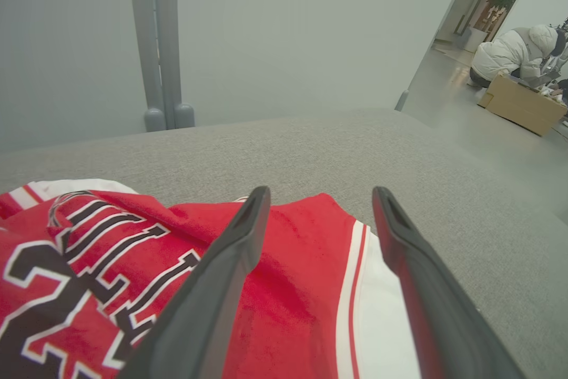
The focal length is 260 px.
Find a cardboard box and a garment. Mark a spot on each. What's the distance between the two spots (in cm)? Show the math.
Cardboard box: at (510, 100), depth: about 202.6 cm
Garment: at (517, 50), depth: about 200.2 cm
Offset across the image: about 40.9 cm
Depth offset = 202.6 - 200.2 = 2.4 cm
Straight-line distance = sqrt(offset across the image^2 + depth offset^2) = sqrt(40.9^2 + 2.4^2) = 41.0 cm
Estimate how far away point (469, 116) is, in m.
1.973
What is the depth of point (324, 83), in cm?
82.9
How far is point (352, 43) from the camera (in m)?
0.785
